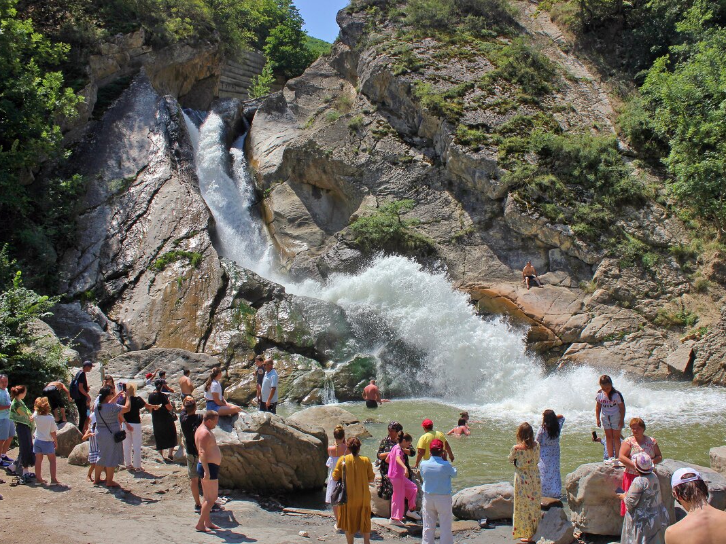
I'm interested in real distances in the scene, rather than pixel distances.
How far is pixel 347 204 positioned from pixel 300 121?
252 inches

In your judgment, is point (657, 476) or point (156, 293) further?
point (156, 293)

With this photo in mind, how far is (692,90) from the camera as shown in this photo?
1794 centimetres

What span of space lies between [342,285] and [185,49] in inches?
648

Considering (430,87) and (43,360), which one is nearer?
(43,360)

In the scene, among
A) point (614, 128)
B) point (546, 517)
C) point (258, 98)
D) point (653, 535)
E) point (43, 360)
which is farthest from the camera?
point (258, 98)

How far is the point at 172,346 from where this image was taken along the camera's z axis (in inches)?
651

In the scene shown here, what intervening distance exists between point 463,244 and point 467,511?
46.7 feet

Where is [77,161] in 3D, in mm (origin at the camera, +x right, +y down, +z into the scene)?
(-11079, -4271, 22227)

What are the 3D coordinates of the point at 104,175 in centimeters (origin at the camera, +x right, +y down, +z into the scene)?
(-988, -369, 2188)

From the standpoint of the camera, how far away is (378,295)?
1901 centimetres

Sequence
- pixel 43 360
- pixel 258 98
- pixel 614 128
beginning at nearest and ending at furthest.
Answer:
pixel 43 360
pixel 614 128
pixel 258 98

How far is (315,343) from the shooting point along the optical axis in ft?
55.0

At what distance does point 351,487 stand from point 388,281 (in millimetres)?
13185

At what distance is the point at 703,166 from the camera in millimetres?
17594

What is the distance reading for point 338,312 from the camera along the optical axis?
17.8 meters

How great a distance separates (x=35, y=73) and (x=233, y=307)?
11.4 meters

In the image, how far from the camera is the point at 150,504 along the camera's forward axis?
7.49m

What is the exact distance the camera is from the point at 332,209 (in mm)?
24816

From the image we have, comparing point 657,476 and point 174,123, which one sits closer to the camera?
point 657,476

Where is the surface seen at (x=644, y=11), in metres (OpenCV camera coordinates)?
(13.53, -12.56, 27.21)

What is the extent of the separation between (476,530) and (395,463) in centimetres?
131

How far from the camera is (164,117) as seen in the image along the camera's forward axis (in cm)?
2462
